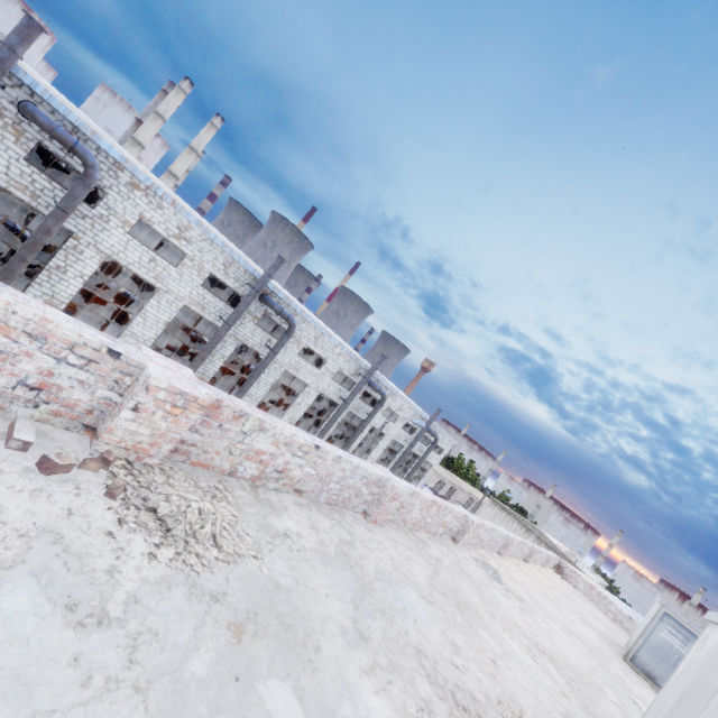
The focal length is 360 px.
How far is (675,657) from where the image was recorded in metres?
11.0

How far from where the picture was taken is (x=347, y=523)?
554 cm

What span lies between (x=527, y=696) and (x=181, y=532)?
5.01m

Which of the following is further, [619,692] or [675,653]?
[675,653]

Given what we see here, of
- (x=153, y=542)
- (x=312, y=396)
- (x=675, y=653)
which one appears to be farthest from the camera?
(x=312, y=396)

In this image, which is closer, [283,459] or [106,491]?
[106,491]

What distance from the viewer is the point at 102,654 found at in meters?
1.80

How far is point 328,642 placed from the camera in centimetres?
298

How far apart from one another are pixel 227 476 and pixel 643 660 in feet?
49.4

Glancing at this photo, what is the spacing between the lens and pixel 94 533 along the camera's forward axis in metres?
2.37

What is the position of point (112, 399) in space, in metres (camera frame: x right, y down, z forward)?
(-2.16, 0.36, 3.14)

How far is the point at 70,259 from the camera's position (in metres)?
17.8

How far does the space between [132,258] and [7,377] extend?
20.0 metres

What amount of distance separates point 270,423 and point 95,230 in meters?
19.6

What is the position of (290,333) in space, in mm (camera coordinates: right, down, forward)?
(-4913, -1797, 25562)

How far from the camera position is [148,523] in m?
2.75

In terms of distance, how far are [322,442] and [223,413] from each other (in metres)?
1.79

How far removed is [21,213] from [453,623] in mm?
62042

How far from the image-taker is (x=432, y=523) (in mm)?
8352

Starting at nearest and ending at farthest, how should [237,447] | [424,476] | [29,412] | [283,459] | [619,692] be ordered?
[29,412] → [237,447] → [283,459] → [619,692] → [424,476]

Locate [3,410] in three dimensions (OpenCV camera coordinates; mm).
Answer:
(-2695, 387, 2725)

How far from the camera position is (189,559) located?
272 cm

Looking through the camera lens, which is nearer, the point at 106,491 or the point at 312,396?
the point at 106,491
